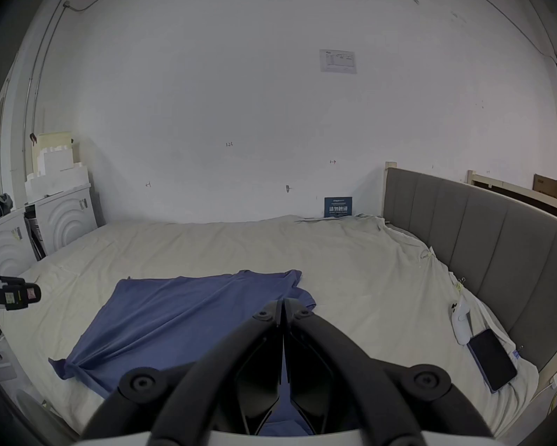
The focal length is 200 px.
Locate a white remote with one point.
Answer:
(460, 324)

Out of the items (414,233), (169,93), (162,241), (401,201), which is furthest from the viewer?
(169,93)

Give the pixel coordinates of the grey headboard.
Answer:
(494, 247)

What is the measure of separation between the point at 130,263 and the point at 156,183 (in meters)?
0.715

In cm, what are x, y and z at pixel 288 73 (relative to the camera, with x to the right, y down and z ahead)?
(5.2, -86.6, 94.4)

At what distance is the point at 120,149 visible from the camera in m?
1.127

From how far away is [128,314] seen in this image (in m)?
0.428

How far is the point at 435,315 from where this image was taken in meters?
0.367

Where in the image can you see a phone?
(491, 358)

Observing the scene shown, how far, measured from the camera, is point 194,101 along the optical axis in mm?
1017

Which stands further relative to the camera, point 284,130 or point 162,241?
point 284,130

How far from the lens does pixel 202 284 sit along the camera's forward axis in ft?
1.918

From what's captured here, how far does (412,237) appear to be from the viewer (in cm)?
69.1

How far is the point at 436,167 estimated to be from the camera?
106.1 centimetres

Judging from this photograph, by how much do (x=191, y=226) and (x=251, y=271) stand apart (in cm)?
68.4

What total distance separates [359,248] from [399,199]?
384 mm

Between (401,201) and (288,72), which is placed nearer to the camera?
(401,201)

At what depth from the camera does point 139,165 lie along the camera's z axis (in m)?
1.165

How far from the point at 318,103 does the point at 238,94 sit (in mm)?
473

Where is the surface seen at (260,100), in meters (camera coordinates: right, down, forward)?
(-0.109, -0.705, 1.010)
